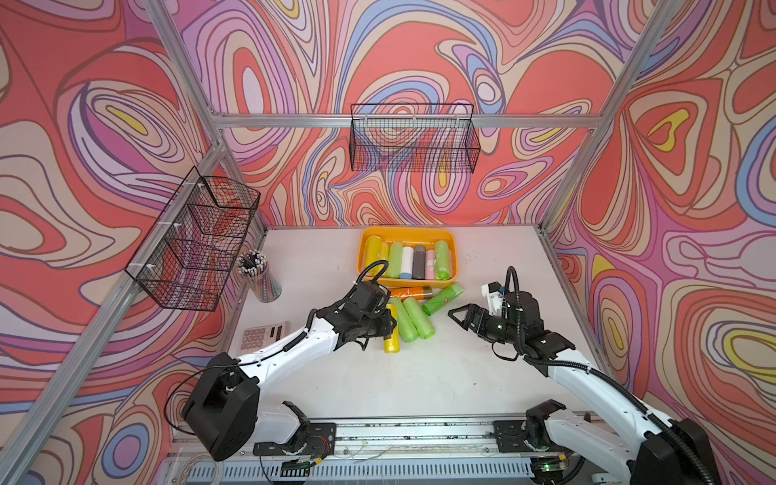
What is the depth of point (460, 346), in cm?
90.2
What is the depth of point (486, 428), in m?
0.773
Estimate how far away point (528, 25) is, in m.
0.756
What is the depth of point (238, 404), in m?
0.405
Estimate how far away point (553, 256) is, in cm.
118.6
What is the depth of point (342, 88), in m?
0.864
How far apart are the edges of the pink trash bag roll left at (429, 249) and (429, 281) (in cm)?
12.5
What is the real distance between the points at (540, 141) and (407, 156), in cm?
44.5
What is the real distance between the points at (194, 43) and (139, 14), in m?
0.112
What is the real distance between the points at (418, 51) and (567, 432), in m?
0.967
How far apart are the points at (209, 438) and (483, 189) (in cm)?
107.6
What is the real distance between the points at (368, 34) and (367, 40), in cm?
1.2
